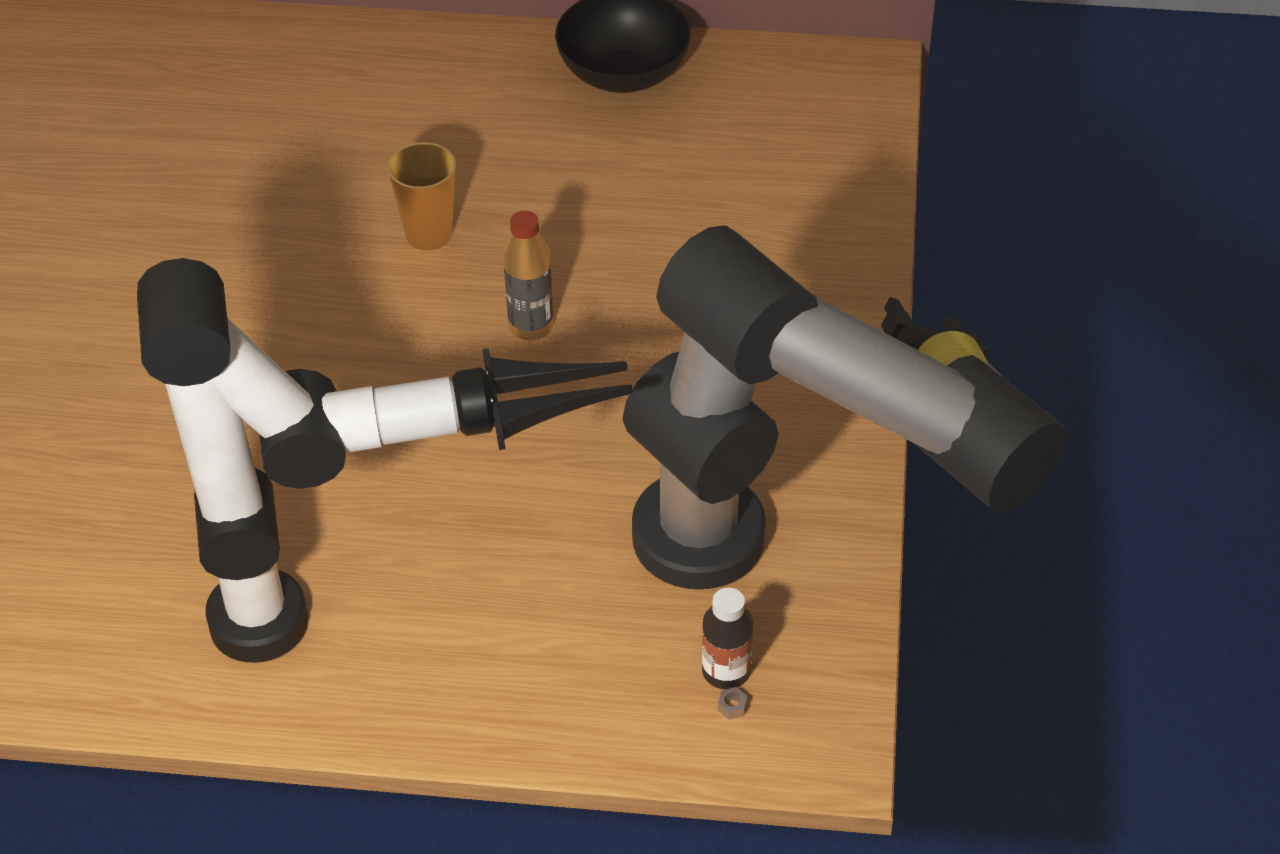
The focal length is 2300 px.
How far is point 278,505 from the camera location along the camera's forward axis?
7.808 ft

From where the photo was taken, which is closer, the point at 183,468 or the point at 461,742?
the point at 461,742

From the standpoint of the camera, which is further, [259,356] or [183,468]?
[183,468]

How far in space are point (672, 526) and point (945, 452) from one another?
0.981ft

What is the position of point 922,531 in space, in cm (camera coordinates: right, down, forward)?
(38.9, 14.4, 316.5)

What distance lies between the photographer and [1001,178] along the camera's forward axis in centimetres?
363.7

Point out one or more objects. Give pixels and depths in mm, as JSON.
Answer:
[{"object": "bottle", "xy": [727, 640], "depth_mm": 2164}, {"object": "nut", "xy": [734, 696], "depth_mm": 2208}]

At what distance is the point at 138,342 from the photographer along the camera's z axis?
2.536 metres

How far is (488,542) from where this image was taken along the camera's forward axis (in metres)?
2.345

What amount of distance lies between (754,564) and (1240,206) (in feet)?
5.223

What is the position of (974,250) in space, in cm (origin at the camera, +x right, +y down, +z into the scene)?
(51.4, -27.1, 353.0)

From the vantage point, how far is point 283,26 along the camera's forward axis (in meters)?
2.898

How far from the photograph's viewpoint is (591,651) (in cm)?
225.3

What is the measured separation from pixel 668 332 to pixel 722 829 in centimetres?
68.6

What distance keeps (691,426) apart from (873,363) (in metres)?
0.183

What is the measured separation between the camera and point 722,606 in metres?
2.150

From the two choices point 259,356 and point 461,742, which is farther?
point 461,742

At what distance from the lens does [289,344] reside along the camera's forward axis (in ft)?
8.307
